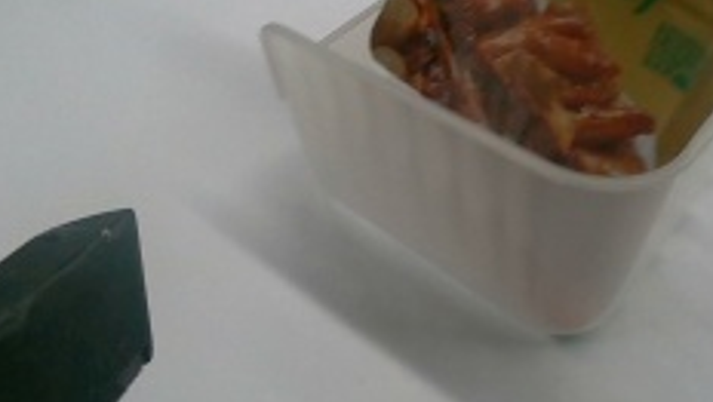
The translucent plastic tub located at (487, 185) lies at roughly 174 mm from the camera.
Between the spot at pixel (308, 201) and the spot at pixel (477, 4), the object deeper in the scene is the spot at pixel (308, 201).
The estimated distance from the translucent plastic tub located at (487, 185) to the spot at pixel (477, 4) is 76 mm.
